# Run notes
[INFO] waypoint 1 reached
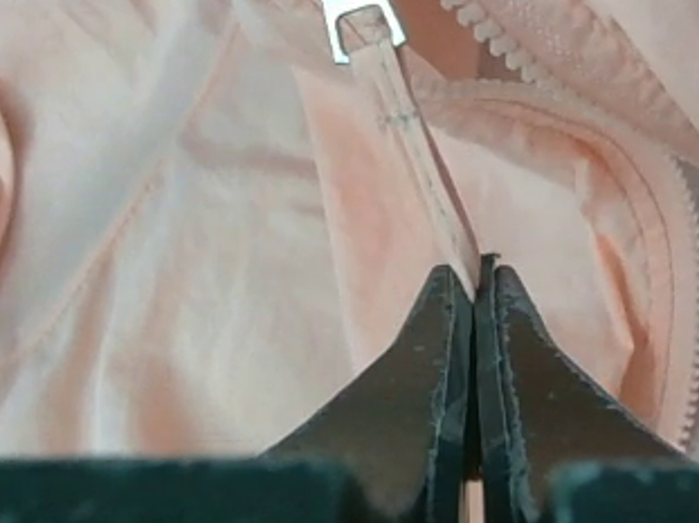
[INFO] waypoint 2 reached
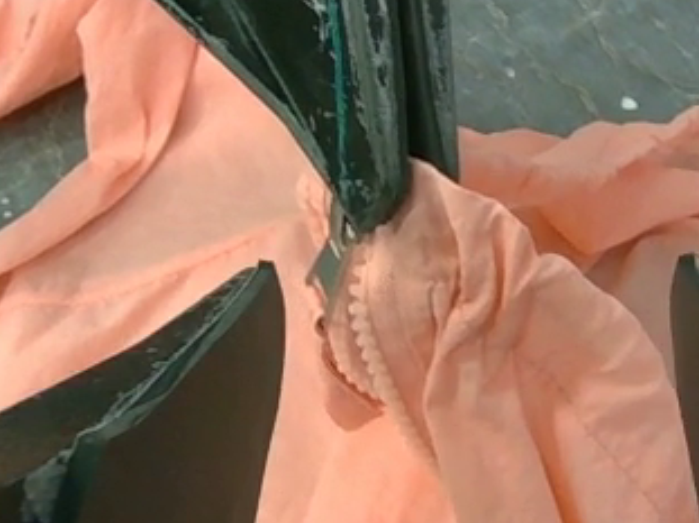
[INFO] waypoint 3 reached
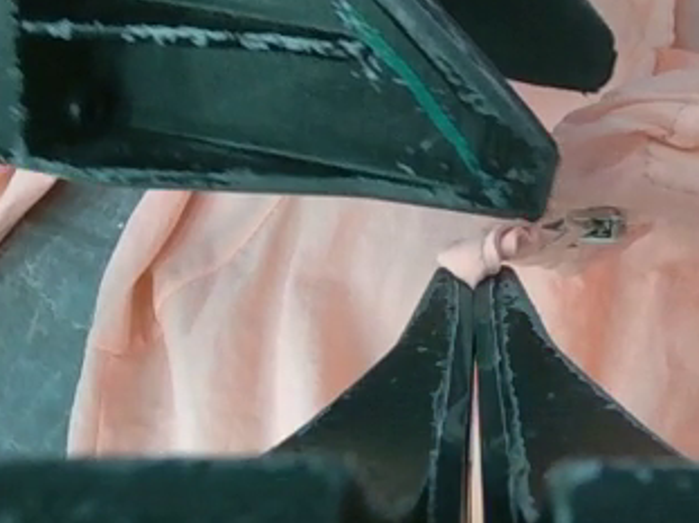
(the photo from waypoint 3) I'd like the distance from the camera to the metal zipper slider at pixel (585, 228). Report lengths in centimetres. 16.9cm
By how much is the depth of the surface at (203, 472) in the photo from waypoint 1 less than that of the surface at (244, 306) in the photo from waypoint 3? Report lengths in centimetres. 32.0cm
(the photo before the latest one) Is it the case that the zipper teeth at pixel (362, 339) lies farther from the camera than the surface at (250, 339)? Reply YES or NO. YES
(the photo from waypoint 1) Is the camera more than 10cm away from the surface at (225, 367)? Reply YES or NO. YES
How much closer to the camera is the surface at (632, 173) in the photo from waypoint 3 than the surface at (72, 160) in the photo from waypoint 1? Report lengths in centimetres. 20.4cm
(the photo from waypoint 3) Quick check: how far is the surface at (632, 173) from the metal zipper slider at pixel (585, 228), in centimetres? 1.3cm
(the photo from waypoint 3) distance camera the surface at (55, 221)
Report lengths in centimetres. 44.4cm
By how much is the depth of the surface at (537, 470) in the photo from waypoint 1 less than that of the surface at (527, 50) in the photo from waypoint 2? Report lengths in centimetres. 36.0cm
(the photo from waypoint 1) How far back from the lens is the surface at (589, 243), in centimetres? 25.6cm
